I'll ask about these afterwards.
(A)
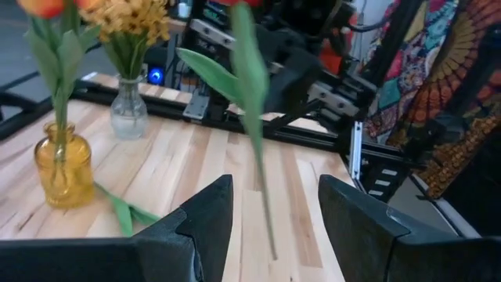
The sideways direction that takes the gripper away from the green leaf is right.
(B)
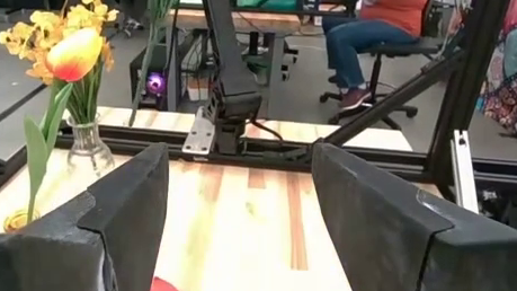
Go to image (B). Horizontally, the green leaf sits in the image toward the left.
